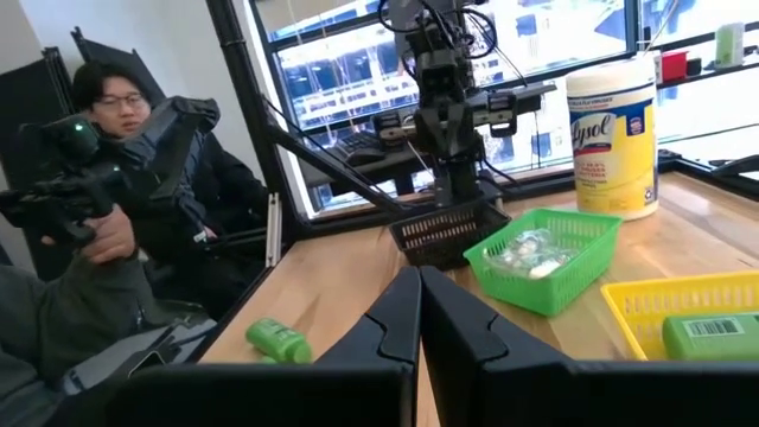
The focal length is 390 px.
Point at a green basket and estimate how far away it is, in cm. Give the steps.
Location: (584, 231)
Endpoints: (490, 295), (615, 217)
Apparent size = sqrt((615 - 490)^2 + (295 - 217)^2) = 147 px
True size: about 17.0 cm
Depth = focal length * true size / apparent size = 390 * 17.0 / 147 = 45.1 cm
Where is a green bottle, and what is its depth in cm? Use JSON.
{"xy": [280, 342], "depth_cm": 42.4}
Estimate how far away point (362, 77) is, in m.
3.538
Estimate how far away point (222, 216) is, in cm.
91.4
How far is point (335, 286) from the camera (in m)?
0.580
